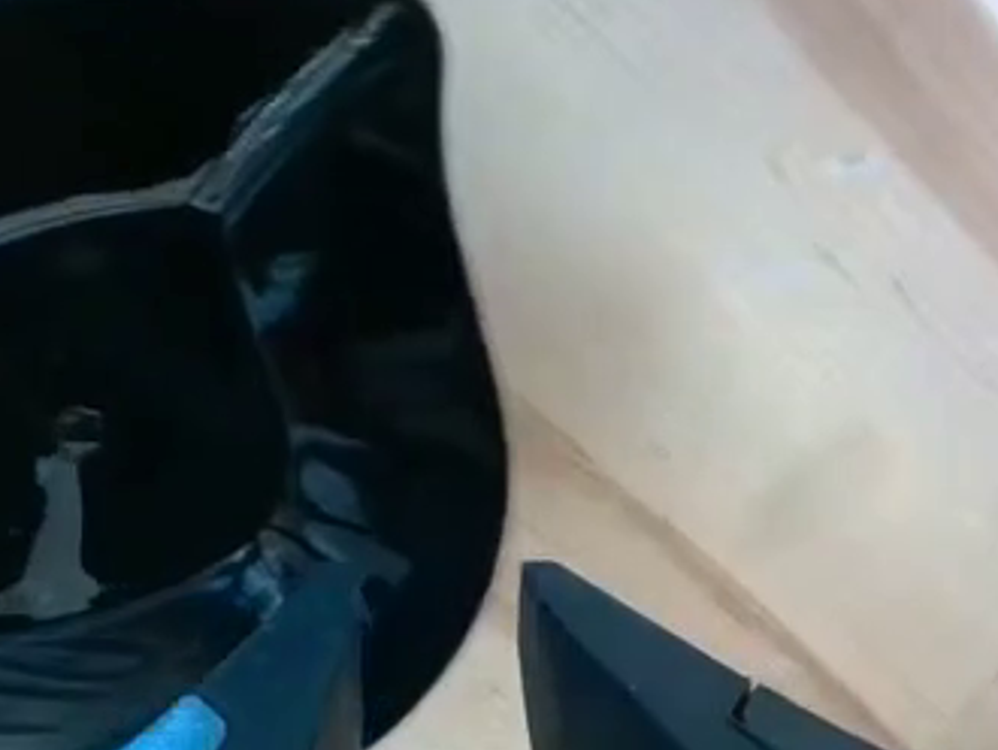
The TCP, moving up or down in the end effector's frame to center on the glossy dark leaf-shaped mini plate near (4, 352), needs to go 1.1 inches up.
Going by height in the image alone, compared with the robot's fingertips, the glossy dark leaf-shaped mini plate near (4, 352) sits higher.
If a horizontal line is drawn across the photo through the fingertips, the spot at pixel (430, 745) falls below it.
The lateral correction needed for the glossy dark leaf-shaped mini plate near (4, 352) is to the left.
